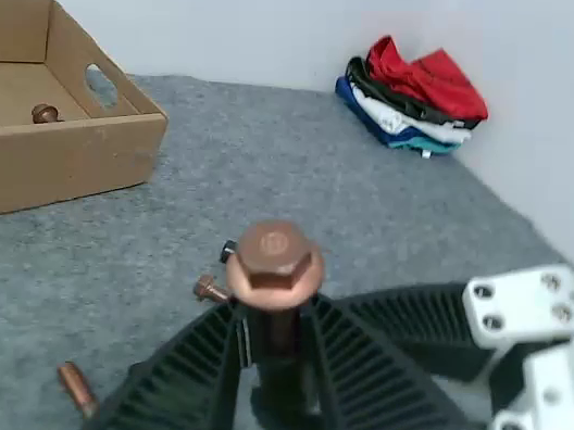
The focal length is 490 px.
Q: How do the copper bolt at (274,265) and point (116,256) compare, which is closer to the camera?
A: the copper bolt at (274,265)
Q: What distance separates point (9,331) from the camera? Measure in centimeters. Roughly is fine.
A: 28 centimeters
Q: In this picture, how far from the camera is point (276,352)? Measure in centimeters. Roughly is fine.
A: 12 centimeters
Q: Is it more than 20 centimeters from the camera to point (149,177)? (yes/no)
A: yes
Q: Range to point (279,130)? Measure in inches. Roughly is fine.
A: 23 inches
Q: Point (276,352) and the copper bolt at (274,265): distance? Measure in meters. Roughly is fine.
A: 0.03 meters
